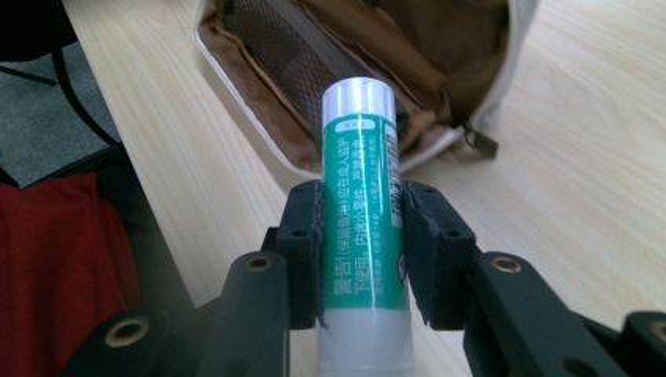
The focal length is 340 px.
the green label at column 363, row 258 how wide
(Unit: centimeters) 2 centimeters.
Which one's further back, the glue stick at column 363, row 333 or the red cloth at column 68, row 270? The red cloth.
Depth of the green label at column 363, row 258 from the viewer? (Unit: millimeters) 87 millimeters.
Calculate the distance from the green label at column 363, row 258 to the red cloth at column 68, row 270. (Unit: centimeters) 24 centimeters.
